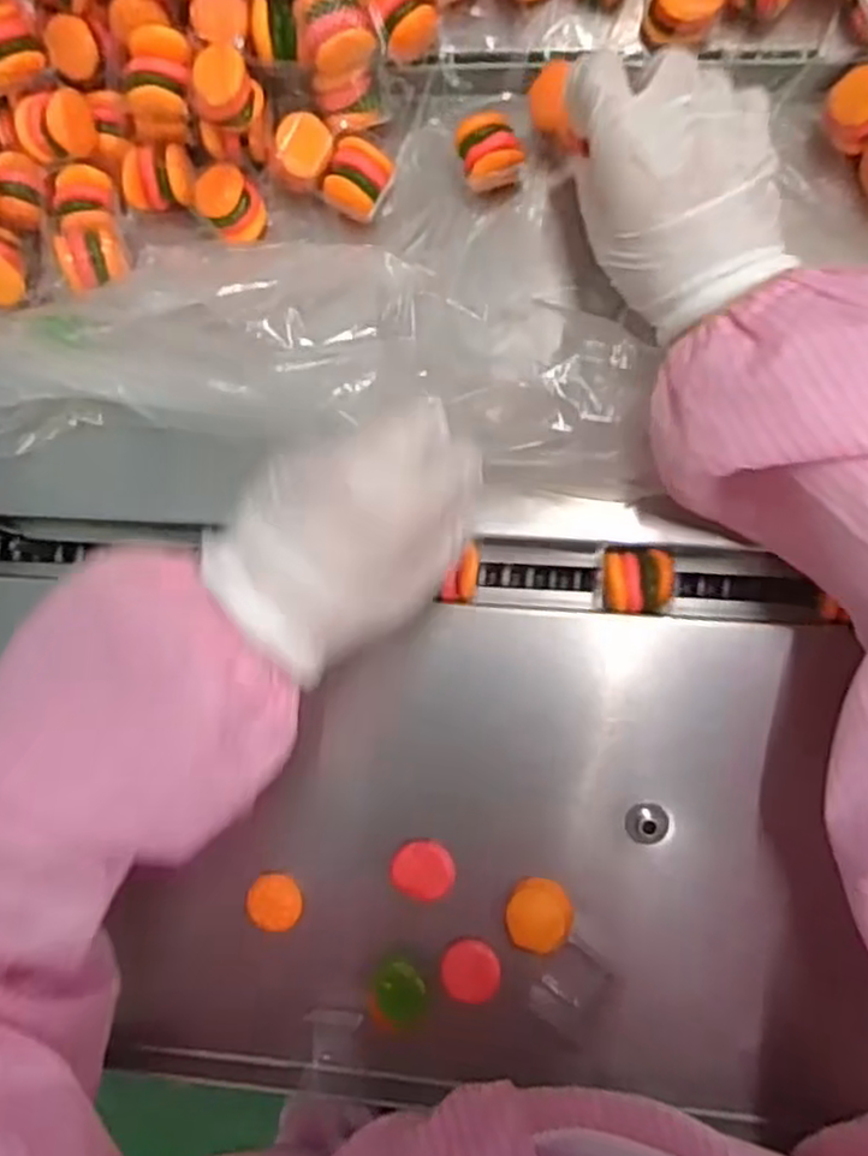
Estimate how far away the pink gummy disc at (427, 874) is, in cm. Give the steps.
Opposite edges: (389, 871), (456, 870)
Physical size ≈ 3.2 cm
Apparent size = √((456 - 389)² + (871 - 870)²) = 67 px
Focal length ≈ 860 px
Distance from the camera = focal length × physical size / apparent size = 860 × 3.2 / 67 = 41.1 cm
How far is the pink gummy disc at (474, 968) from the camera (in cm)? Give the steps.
Opposite edges: (470, 938), (470, 1005)
Physical size ≈ 3.2 cm
Apparent size = 1005 - 938 = 67 px
Distance from the camera = focal length × physical size / apparent size = 860 × 3.2 / 67 = 41.1 cm
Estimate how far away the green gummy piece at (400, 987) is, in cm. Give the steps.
Opposite edges: (399, 957), (399, 1026)
Physical size ≈ 3.2 cm
Apparent size = 1026 - 957 = 69 px
Distance from the camera = focal length × physical size / apparent size = 860 × 3.2 / 69 = 39.9 cm
